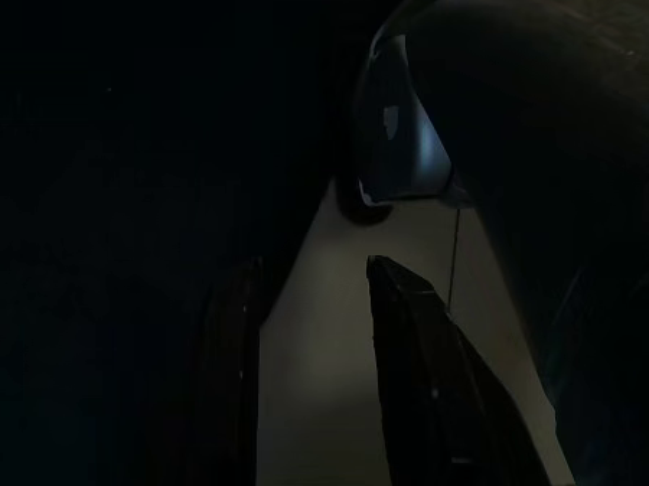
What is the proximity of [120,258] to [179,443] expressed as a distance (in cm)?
52.6

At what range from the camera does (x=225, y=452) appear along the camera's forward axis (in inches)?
2.73

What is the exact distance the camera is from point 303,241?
59.7 cm

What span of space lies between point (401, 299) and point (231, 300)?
0.085 ft

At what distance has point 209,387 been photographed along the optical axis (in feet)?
0.246

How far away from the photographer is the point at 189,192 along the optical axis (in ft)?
1.852

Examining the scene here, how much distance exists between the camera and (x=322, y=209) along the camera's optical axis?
1.950 feet

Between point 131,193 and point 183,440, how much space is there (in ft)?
1.691

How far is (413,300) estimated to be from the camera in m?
0.091

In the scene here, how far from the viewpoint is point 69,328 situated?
0.566 m

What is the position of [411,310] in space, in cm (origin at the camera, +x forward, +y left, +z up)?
(8.8, -1.3, -1.0)

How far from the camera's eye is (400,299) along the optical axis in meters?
0.092

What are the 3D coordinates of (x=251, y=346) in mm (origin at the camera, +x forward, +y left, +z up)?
(94, 12, -16)

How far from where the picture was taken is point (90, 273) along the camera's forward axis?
0.559 metres

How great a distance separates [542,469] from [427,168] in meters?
0.202

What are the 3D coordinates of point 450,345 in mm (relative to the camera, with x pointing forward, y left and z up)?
(83, -17, -14)
